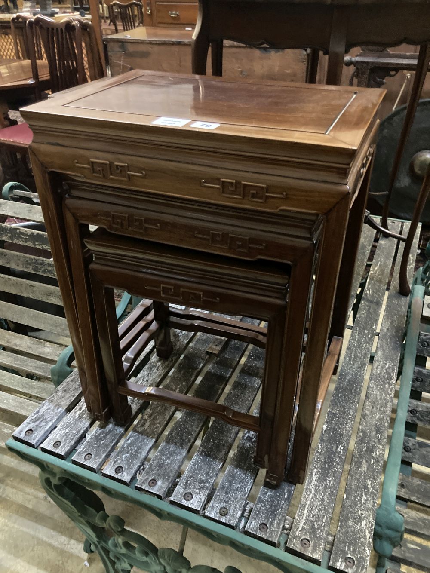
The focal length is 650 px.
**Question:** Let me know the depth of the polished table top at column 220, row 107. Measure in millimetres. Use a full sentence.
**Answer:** The z-distance from the camera to the polished table top at column 220, row 107 is 1017 millimetres.

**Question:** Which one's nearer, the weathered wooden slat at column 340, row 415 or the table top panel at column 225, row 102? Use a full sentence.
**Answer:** In this photo, of the weathered wooden slat at column 340, row 415 and the table top panel at column 225, row 102, the one closer to the camera is the table top panel.

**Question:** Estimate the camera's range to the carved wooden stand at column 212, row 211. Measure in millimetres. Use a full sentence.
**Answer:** From the lens, the carved wooden stand at column 212, row 211 is about 984 millimetres away.

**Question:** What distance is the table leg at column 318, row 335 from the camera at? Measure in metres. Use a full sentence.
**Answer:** The depth of the table leg at column 318, row 335 is 1.010 metres.

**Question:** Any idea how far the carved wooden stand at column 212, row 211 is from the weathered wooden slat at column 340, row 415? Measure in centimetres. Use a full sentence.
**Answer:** A string stretched from the carved wooden stand at column 212, row 211 to the weathered wooden slat at column 340, row 415 would measure 56.6 centimetres.

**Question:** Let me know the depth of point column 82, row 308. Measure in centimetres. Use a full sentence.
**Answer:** Relative to the camera, point column 82, row 308 sits at a depth of 115.5 centimetres.

